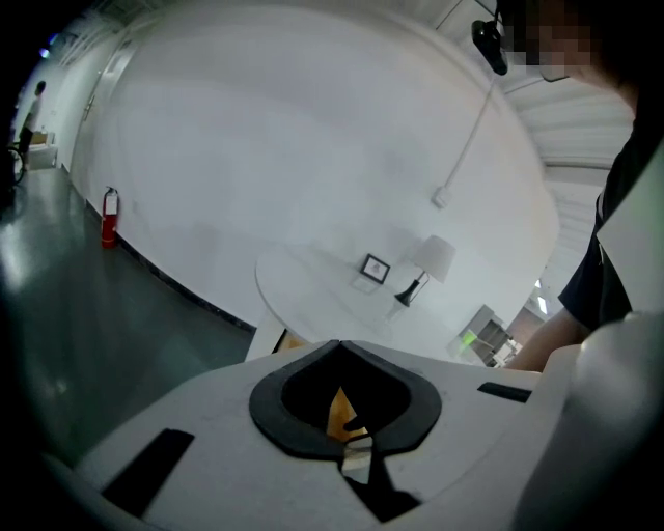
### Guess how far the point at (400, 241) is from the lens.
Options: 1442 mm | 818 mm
818 mm

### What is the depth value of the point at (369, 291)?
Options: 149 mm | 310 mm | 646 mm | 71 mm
646 mm

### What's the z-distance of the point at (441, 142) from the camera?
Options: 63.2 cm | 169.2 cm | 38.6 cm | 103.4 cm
63.2 cm

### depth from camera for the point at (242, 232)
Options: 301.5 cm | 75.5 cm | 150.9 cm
75.5 cm

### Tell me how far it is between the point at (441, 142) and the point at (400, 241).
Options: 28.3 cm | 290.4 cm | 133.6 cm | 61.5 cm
61.5 cm

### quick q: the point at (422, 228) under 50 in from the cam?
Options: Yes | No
Yes

